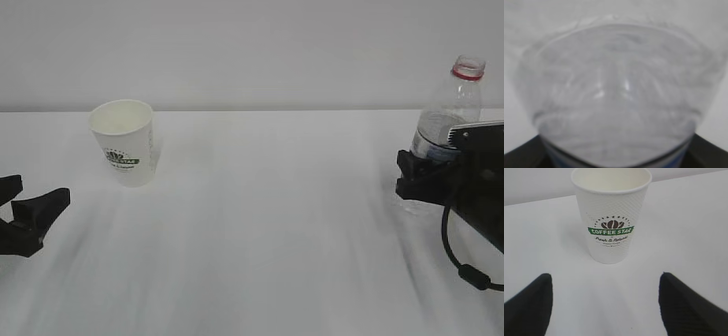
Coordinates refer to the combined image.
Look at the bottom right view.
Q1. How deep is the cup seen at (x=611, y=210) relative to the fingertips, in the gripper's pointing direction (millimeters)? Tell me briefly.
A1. The gripper's remaining advance to be level with the cup seen at (x=611, y=210) is 117 millimeters.

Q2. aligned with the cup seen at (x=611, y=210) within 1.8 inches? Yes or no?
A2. yes

